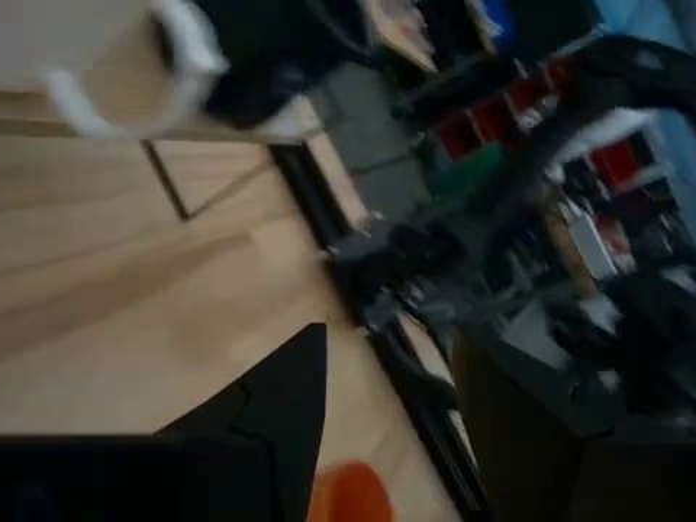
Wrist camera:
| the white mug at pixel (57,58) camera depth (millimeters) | 156 |
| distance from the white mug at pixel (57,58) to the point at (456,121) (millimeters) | 4241 |
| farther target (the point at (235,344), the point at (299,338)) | point at (235,344) |
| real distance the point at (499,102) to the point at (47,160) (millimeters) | 4088 |
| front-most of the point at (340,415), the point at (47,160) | point at (47,160) |
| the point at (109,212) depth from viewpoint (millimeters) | 370 |
